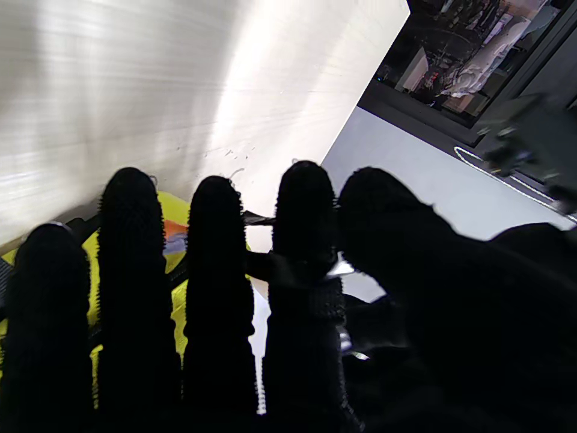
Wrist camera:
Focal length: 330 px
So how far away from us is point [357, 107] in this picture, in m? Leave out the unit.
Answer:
0.963
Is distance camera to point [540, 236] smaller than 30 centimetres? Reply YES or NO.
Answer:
YES
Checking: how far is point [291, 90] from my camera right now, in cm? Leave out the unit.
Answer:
32.5
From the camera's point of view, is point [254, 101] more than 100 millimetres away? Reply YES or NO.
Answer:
YES
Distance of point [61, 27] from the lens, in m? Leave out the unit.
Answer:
0.100
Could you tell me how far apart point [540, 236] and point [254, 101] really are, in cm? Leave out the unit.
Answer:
20.1
